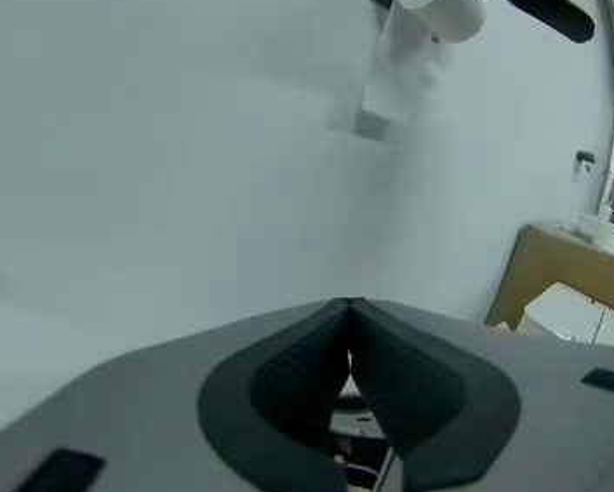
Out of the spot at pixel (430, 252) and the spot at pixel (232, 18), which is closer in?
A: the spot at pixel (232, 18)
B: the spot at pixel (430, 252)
A: the spot at pixel (232, 18)
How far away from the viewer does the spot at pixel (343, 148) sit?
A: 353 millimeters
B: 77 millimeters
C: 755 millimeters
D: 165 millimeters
A: 353 millimeters
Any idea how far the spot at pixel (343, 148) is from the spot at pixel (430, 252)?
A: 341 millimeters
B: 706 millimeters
A: 341 millimeters
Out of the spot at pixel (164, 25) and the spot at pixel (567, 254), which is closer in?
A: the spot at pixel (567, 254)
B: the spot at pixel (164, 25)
B: the spot at pixel (164, 25)
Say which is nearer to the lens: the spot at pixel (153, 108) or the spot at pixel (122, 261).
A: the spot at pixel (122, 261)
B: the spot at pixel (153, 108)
B: the spot at pixel (153, 108)
